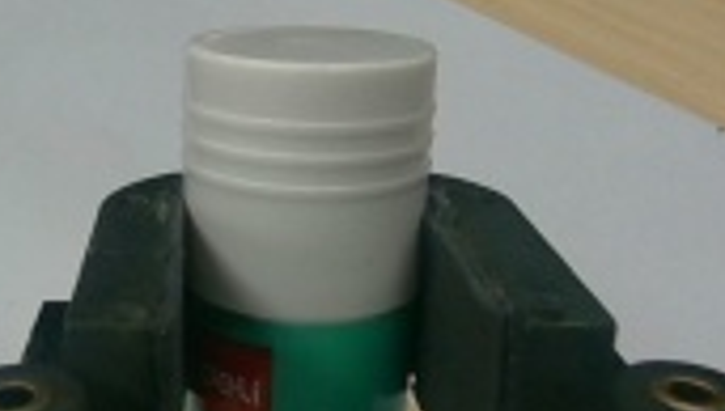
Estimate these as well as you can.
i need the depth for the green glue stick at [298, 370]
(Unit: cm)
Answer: About 9.1 centimetres.
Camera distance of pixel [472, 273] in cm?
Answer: About 8.4 centimetres.
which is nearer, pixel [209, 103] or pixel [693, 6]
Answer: Pixel [209, 103].
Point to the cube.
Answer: Can't see any cube.
